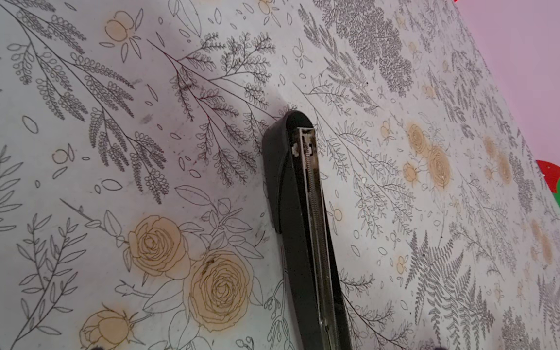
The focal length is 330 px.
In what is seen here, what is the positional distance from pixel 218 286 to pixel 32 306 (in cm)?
8.1

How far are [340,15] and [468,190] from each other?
0.232 meters

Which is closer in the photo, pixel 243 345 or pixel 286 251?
pixel 243 345

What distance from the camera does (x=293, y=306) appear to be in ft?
0.660

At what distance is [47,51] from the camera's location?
0.146 m

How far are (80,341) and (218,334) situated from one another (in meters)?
0.064

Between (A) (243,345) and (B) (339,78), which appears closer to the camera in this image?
(A) (243,345)

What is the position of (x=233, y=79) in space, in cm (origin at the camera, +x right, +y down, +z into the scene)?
(-3.0, -5.6, 20.5)

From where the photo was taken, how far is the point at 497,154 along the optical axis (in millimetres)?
442

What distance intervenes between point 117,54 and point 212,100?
0.054m

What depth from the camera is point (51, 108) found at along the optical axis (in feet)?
0.469

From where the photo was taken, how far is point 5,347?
0.391ft

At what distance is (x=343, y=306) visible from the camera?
191mm

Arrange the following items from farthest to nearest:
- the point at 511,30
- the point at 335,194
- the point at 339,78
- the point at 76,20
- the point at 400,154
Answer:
1. the point at 511,30
2. the point at 400,154
3. the point at 339,78
4. the point at 335,194
5. the point at 76,20

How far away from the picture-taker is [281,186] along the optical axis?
0.650 feet

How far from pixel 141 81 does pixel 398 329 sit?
246 mm

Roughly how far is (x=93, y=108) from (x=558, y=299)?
62.4 centimetres

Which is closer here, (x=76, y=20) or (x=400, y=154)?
(x=76, y=20)

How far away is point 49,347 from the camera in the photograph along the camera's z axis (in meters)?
0.127

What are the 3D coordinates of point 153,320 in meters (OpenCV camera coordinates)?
(-0.060, 0.064, 0.152)

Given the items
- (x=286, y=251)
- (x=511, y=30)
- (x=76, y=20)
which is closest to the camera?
(x=76, y=20)

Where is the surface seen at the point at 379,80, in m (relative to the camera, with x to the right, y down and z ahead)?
(0.091, -0.081, 0.305)

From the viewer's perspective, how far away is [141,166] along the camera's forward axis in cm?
16.2
